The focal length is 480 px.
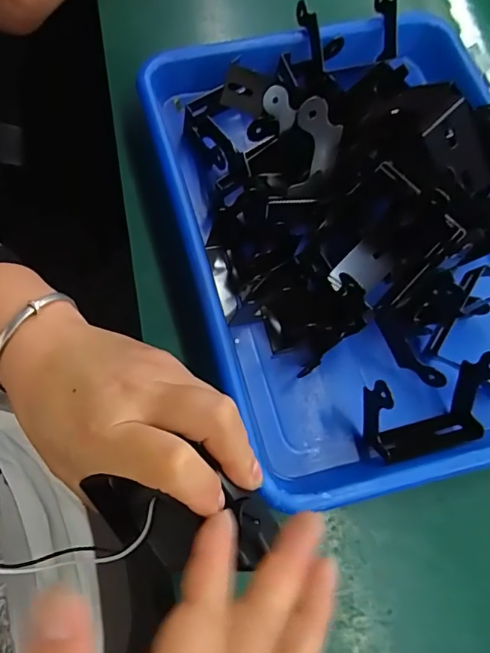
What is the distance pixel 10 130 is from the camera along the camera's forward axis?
583 mm

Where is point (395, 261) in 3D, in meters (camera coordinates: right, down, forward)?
(0.084, -0.036, 0.316)

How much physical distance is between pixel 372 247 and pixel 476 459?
0.443 ft

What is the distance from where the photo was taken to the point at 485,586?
29.1cm

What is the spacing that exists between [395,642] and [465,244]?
22.7cm

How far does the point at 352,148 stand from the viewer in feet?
0.974

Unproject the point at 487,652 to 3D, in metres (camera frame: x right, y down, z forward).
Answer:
(0.129, 0.183, 0.281)

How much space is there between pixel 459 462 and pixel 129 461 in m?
0.196

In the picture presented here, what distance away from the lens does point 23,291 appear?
23.6 cm

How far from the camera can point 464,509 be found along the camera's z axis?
12.01 inches

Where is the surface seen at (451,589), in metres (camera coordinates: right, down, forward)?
(0.111, 0.151, 0.286)

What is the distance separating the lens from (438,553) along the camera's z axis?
0.955ft

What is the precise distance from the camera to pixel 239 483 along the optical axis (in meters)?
0.206

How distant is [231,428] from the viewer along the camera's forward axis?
193mm

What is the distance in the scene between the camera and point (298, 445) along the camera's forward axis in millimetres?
298

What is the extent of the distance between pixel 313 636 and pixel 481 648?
0.158 metres

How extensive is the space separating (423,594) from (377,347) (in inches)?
5.77
